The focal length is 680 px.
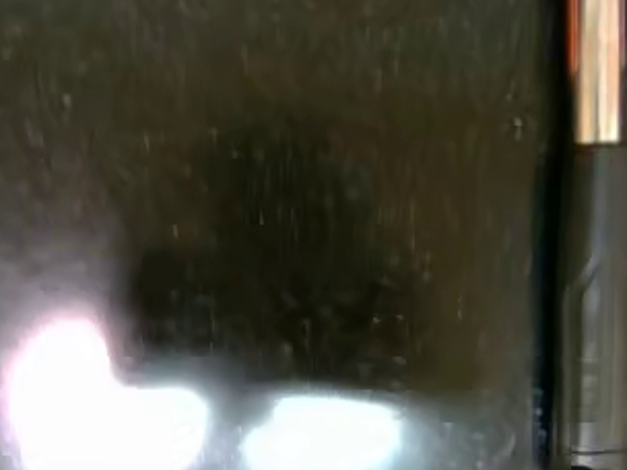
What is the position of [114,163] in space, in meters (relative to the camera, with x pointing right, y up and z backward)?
(-0.046, 0.016, -0.153)

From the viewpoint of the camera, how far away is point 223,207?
156 millimetres

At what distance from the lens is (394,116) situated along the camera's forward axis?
15.7 centimetres

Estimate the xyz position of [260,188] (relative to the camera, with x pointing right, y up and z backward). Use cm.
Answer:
(-1.2, 1.1, -15.6)

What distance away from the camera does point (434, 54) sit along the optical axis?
0.16 metres

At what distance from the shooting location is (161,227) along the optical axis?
0.15 meters

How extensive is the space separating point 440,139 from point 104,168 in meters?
0.08

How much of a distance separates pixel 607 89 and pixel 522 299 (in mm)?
49

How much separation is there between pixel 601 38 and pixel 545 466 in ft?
0.32

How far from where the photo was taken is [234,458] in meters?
0.16

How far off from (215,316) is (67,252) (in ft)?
0.12

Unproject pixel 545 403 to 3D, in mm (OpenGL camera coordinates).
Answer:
(54, -40, -163)

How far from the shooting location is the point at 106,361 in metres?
0.16

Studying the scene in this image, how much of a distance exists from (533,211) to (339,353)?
0.06 meters

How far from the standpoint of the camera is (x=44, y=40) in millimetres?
150

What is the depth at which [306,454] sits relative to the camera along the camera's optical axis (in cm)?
16.0

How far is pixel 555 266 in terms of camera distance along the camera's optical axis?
16.1 cm

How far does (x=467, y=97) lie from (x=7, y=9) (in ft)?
0.35
